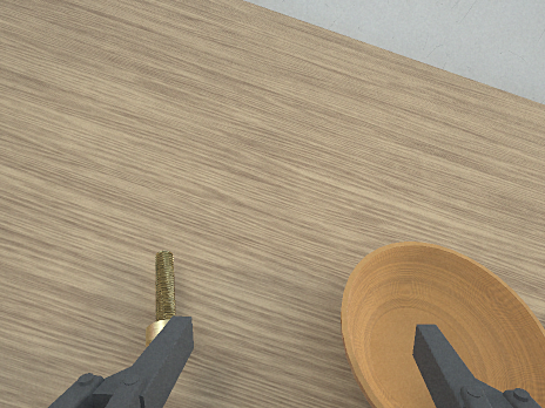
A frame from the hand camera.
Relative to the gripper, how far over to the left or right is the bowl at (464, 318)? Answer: Right: 102 mm.
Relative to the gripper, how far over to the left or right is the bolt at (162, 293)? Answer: Left: 74 mm.
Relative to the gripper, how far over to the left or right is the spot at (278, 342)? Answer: Left: 14 mm.
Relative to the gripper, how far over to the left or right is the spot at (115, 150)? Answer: Left: 142 mm.
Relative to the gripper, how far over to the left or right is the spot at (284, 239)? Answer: Left: 14 mm.
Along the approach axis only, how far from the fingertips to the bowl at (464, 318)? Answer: 61 mm.
